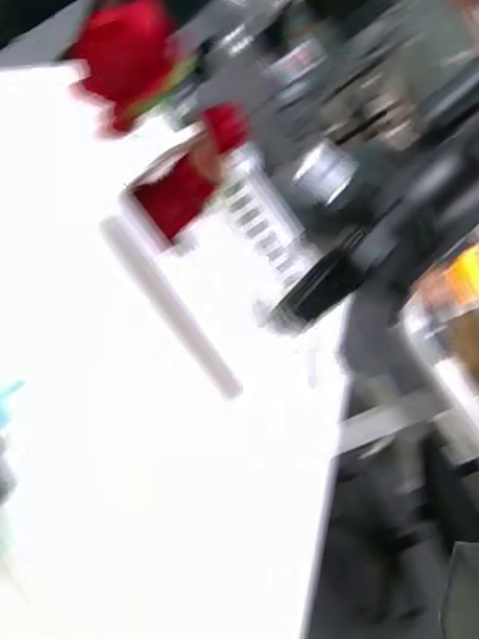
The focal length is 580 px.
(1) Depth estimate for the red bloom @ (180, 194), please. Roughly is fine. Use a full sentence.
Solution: The estimated depth of the red bloom @ (180, 194) from the camera is 75 cm.
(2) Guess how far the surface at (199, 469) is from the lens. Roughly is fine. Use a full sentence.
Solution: The depth of the surface at (199, 469) is 66 cm.
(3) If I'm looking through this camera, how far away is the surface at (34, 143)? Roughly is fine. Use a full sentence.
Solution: In this image, the depth of the surface at (34, 143) is roughly 68 cm.
